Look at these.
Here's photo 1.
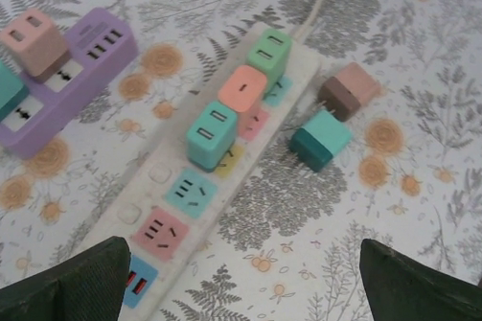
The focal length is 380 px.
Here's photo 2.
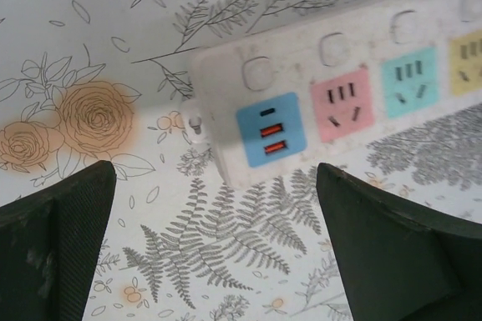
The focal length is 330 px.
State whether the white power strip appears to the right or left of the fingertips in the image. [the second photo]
right
